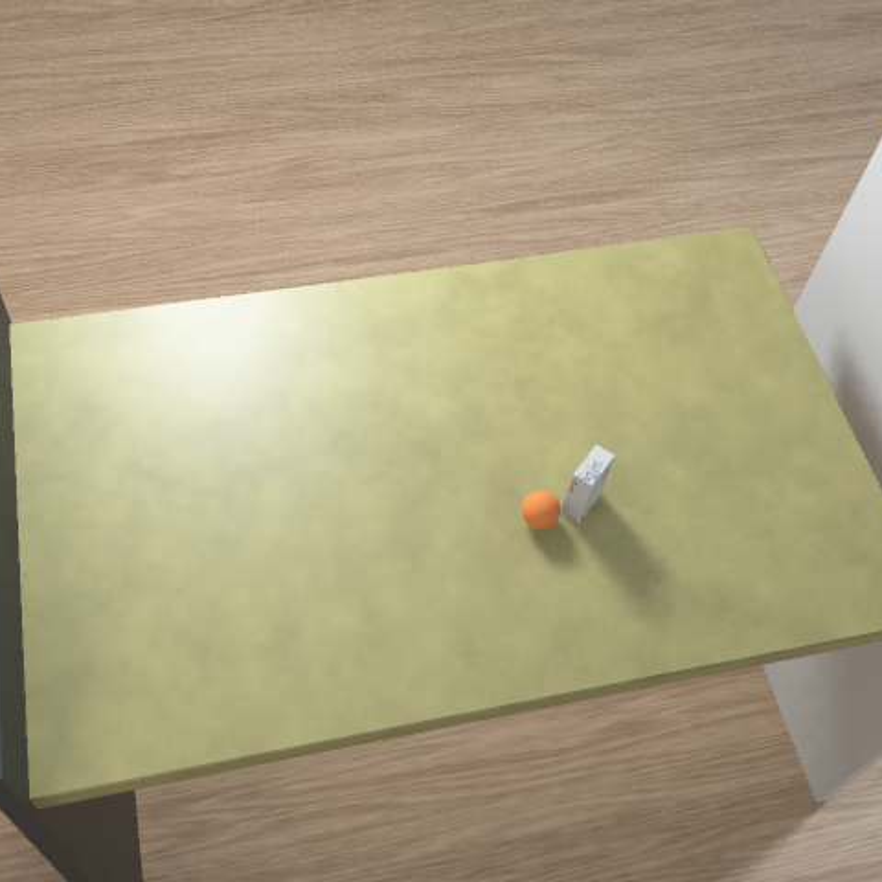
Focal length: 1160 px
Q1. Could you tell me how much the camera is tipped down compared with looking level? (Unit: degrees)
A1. 57

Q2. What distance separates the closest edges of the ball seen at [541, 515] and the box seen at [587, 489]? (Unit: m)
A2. 0.006

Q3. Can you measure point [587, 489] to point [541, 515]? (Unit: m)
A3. 0.055

